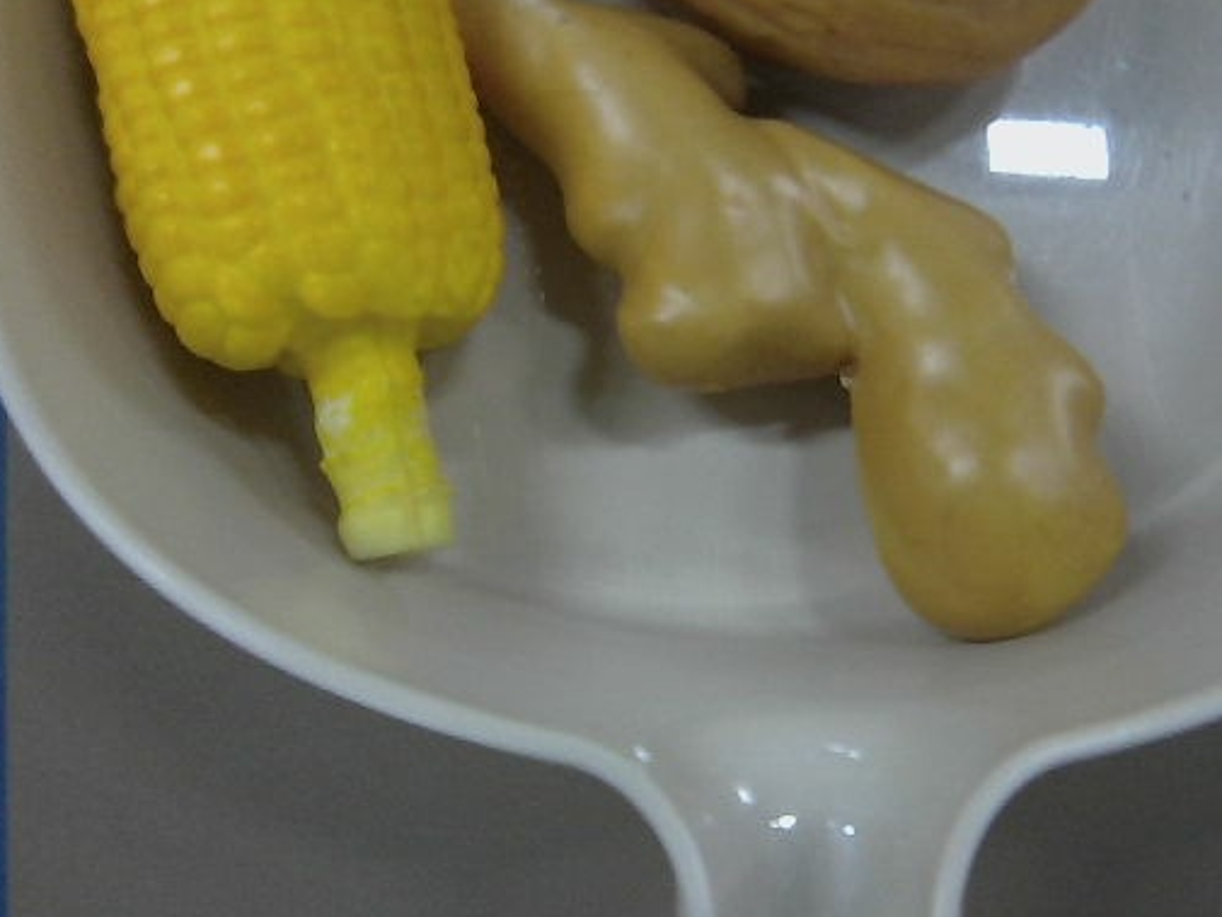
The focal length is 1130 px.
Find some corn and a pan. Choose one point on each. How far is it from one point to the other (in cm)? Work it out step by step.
Corn: pixel (274, 117), depth ≈ 14.8 cm
Pan: pixel (765, 722), depth ≈ 14.0 cm
Offset in the image plane ≈ 10.1 cm
Depth offset = 14.8 − 14.0 = 0.8 cm
Straight-line distance = √(offset in the image plane² + depth offset²) = √(10.1² + 0.8²) = 10.1 cm
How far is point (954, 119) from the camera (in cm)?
19.6
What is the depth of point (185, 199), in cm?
14.8
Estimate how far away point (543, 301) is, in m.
0.19
